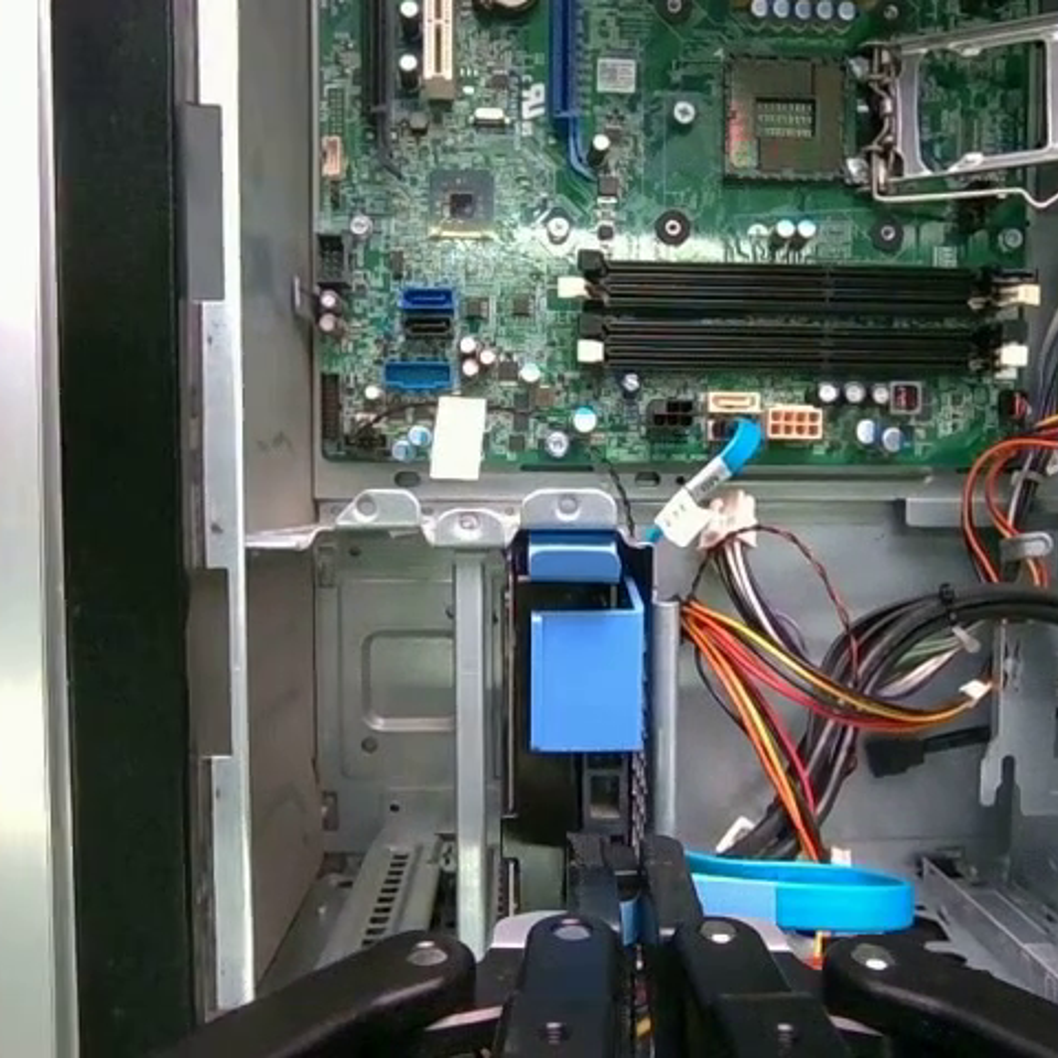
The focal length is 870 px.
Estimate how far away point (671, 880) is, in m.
0.136
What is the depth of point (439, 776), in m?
0.320
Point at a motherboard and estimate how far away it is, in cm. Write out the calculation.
Pixel: (602, 221)
Endpoints: (318, 234), (1026, 234)
Size in the image = 1026 - 318 = 708 px
True size: about 24.4 cm
Depth = focal length * true size / size in the image = 870 * 24.4 / 708 = 30.0 cm
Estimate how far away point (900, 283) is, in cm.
29.9
